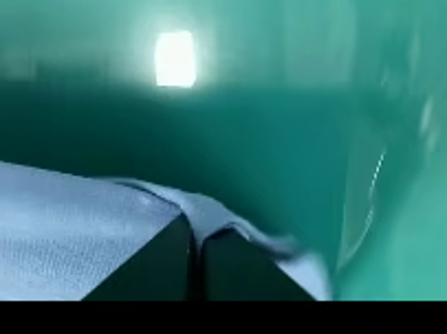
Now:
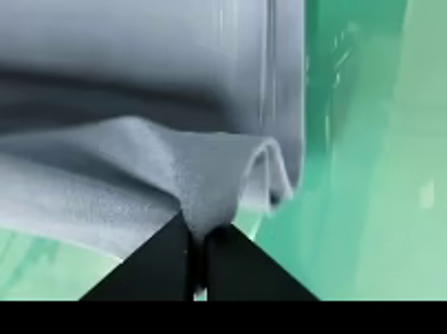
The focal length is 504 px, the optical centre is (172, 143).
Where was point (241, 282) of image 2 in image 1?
on the gripper
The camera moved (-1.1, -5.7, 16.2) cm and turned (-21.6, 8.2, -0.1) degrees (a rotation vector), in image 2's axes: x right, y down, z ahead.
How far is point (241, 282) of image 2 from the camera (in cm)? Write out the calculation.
In image 1: it moves with the camera, so can't triangulate
Depth by eye ≈ 11.2 cm
